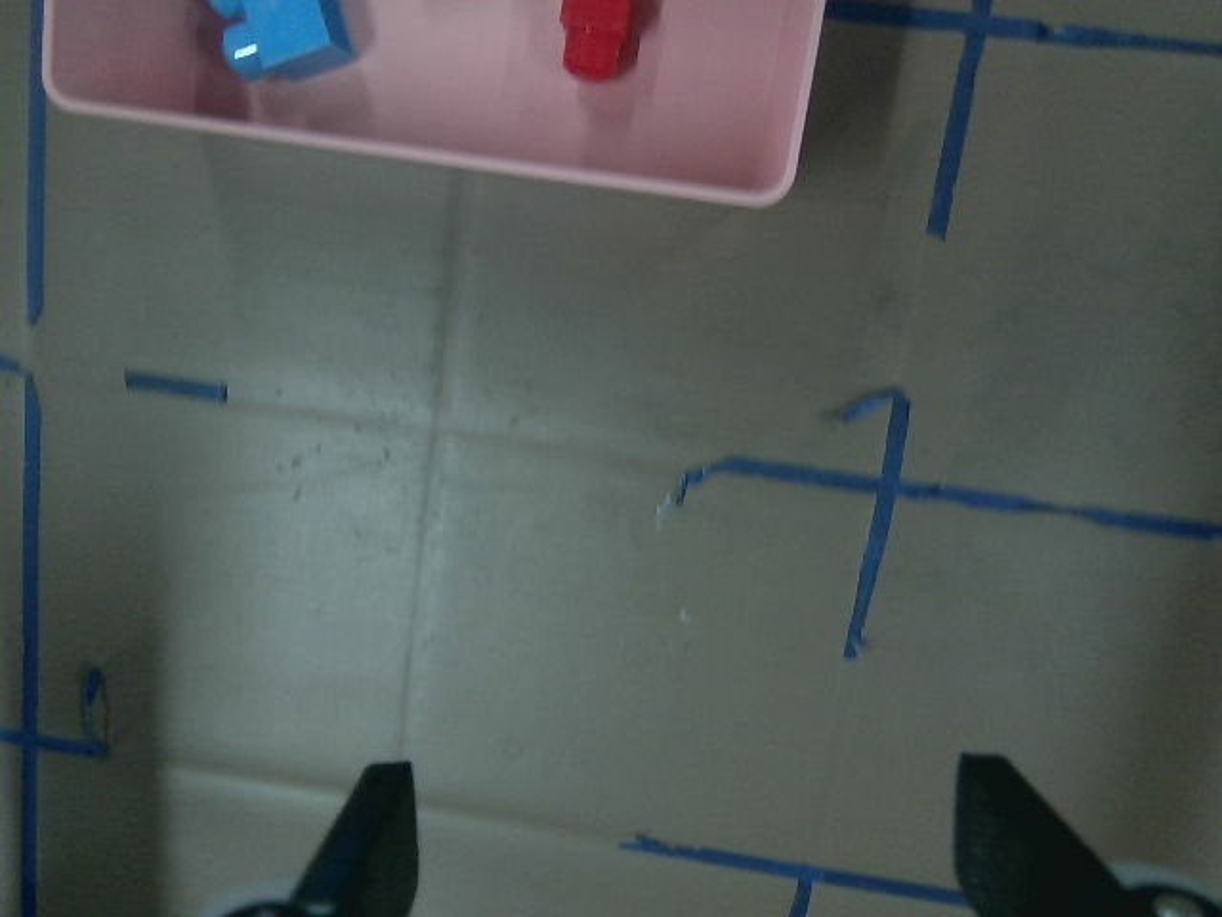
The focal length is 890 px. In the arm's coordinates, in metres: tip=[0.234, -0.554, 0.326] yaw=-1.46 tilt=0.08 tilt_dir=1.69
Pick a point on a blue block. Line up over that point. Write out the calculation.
Blue block: at (294, 39)
Going straight down, the gripper lands at: (688, 494)
Gap right in the image: about -0.185 m
Gap up in the image: about 0.234 m
Image right, in the arm's axes = (cos(yaw), sin(yaw)) = (cos(-1.46), sin(-1.46)) = (0.111, -0.994)
Image up, in the arm's axes = (-sin(yaw), cos(yaw)) = (0.994, 0.111)
Move = gap right * image right + gap up * image up = -0.185 * (0.111, -0.994) + 0.234 * (0.994, 0.111) = (0.212, 0.210) m
New position = tip + move = (0.234, -0.554) + (0.212, 0.210) = (0.446, -0.344) m
Distance to move = sqrt(0.212^2 + 0.210^2) = 0.298 m
Already lined up (within 0.02 m)? 0.298 >= 0.02, so no
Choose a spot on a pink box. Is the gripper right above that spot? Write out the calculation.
Pink box: at (461, 85)
Going straight down, the gripper lands at: (688, 494)
Gap right in the image: about -0.113 m
Gap up in the image: about 0.219 m
Image right, in the arm's axes = (cos(yaw), sin(yaw)) = (cos(-1.46), sin(-1.46)) = (0.111, -0.994)
Image up, in the arm's axes = (-sin(yaw), cos(yaw)) = (0.994, 0.111)
Move = gap right * image right + gap up * image up = -0.113 * (0.111, -0.994) + 0.219 * (0.994, 0.111) = (0.205, 0.137) m
New position = tip + move = (0.234, -0.554) + (0.205, 0.137) = (0.439, -0.417) m
Distance to move = sqrt(0.205^2 + 0.137^2) = 0.247 m
Lined up (within 0.02 m)? 0.247 >= 0.02, so no
